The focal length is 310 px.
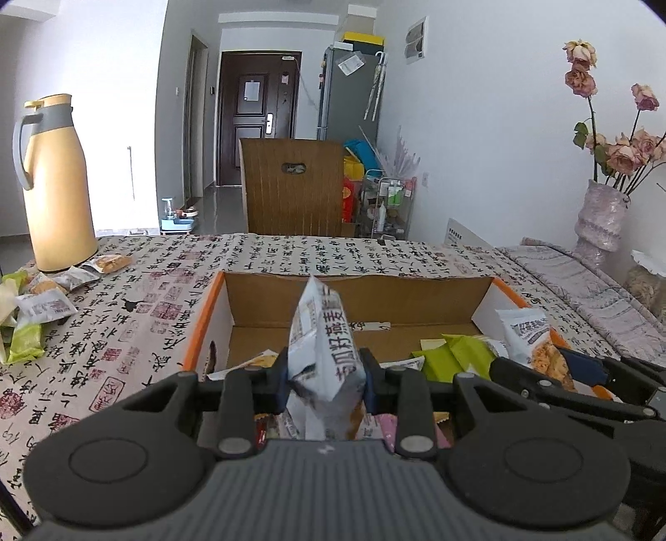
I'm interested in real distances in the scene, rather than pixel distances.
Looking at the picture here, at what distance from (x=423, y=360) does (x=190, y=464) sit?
271mm

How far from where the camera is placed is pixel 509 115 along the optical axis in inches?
38.59

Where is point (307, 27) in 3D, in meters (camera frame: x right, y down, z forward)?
(-0.284, -3.598, 3.381)

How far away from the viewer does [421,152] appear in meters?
1.864

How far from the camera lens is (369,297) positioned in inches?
13.47

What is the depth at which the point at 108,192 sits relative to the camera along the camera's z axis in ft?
7.254

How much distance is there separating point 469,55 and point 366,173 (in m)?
1.423

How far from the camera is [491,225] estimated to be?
118.2cm

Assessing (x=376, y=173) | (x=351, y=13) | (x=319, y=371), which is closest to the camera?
(x=319, y=371)

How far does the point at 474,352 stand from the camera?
0.254 metres

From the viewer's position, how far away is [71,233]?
40.2 centimetres

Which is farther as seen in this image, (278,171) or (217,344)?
(278,171)

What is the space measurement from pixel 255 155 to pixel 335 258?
2.172ft

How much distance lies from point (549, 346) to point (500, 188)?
3.899 feet

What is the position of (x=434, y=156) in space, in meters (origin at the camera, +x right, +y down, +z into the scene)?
(0.642, -0.729, 1.681)

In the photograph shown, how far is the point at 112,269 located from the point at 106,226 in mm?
2629

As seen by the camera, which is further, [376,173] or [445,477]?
[376,173]

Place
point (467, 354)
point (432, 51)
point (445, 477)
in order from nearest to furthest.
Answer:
point (445, 477) < point (467, 354) < point (432, 51)

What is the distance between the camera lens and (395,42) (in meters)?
2.121

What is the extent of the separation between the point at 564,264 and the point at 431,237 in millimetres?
1207

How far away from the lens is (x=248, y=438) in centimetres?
6.1

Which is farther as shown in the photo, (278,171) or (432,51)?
(432,51)

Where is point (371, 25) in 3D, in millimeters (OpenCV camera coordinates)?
(516, -2923, 2684)
